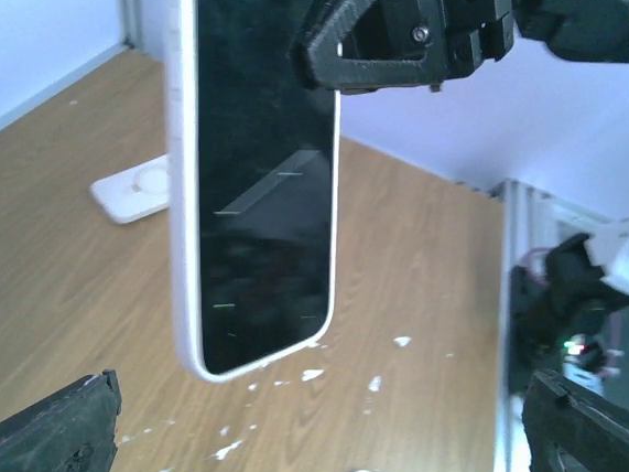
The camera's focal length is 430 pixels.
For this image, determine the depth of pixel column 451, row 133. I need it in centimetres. 74.4 centimetres
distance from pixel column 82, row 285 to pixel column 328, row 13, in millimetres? 408 millimetres
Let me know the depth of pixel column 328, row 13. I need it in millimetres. 165 millimetres
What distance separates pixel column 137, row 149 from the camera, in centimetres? 60.2 centimetres
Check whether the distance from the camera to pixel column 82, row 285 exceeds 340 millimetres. yes
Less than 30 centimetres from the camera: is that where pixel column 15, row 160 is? no
